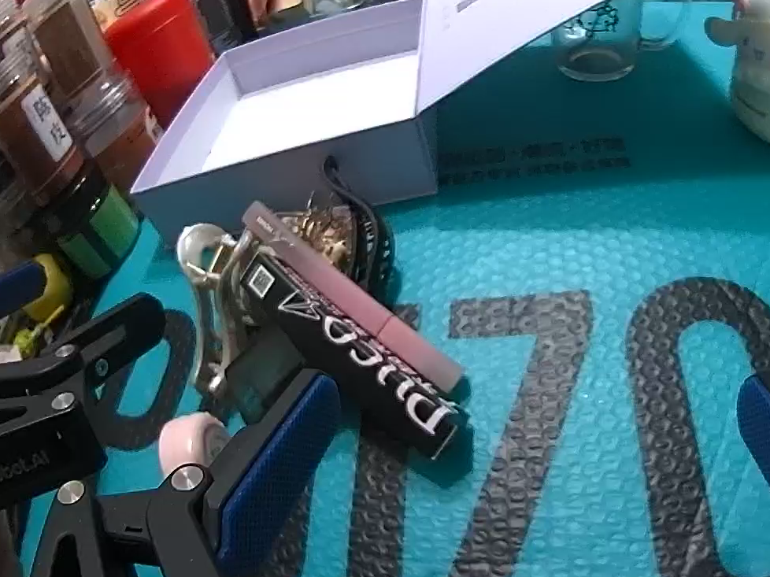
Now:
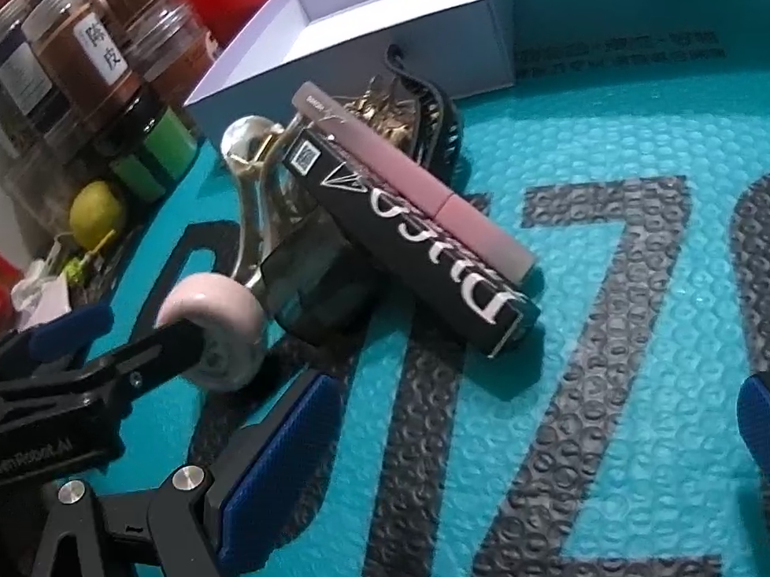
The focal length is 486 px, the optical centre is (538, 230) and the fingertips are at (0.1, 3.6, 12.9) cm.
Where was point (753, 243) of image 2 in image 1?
[646, 352]
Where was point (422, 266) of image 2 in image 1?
[371, 384]
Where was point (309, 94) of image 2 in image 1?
[258, 214]
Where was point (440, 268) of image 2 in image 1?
[387, 388]
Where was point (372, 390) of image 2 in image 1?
[332, 480]
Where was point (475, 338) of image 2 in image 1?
[419, 443]
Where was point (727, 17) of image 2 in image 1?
[635, 120]
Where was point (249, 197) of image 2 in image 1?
[203, 302]
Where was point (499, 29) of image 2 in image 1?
[425, 142]
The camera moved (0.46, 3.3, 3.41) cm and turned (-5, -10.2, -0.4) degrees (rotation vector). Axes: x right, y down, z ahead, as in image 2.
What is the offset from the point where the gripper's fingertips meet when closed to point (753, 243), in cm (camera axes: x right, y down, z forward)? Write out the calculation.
Same point in image 1: (646, 352)
Lens distortion: too large to triangulate
Estimated depth: about 17.2 cm
Right of the camera: about 8.2 cm
Down from the camera: about 0.5 cm
Offset = (right, down, depth) - fingertips = (8.2, 0.5, 17.2) - (0.1, 3.6, 12.9) = (8.1, -3.1, 4.3) cm
Between the fingers? no
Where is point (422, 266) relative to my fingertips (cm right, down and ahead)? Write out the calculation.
Same point in image 1: (371, 384)
Lens distortion: too large to triangulate
Estimated depth: about 15.3 cm
Right of the camera = (x - centre x) * depth / focal length = (422 - 538) * 15.3 / 486 = -3.7 cm
Down from the camera = (y - centre y) * depth / focal length = (266 - 230) * 15.3 / 486 = 1.1 cm
Offset = (right, down, depth) - fingertips = (-3.7, 1.1, 15.3) - (0.1, 3.6, 12.9) = (-3.8, -2.5, 2.4) cm
Between the fingers? no
